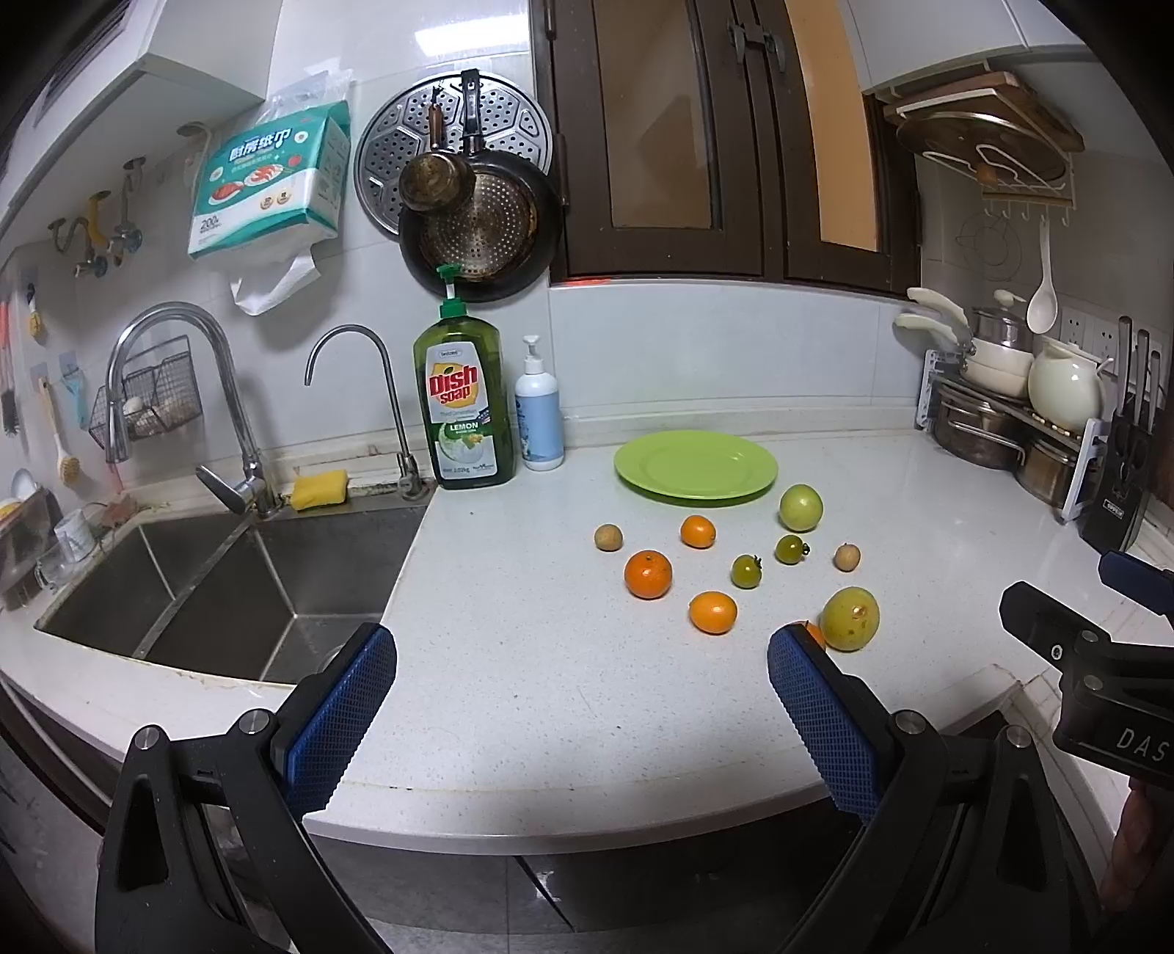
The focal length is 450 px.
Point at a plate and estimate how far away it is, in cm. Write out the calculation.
Pixel: (687, 465)
Edge pixels: (615, 462), (777, 468)
Size in pixels = sqrt((777 - 615)**2 + (468 - 462)**2) = 162 px
True size ~ 21.7 cm
Depth = focal length * true size / size in pixels = 450 * 21.7 / 162 = 60.3 cm
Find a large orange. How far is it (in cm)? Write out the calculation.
Pixel: (650, 571)
Edge pixels: (648, 550), (648, 599)
Size in pixels = 599 - 550 = 49 px
True size ~ 4.1 cm
Depth = focal length * true size / size in pixels = 450 * 4.1 / 49 = 37.7 cm
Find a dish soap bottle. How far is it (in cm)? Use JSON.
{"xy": [458, 352], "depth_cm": 50.9}
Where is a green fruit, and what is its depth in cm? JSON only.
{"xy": [850, 621], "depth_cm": 28.0}
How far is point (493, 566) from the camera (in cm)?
43.7
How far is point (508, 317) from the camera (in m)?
0.615
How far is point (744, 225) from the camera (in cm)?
62.3
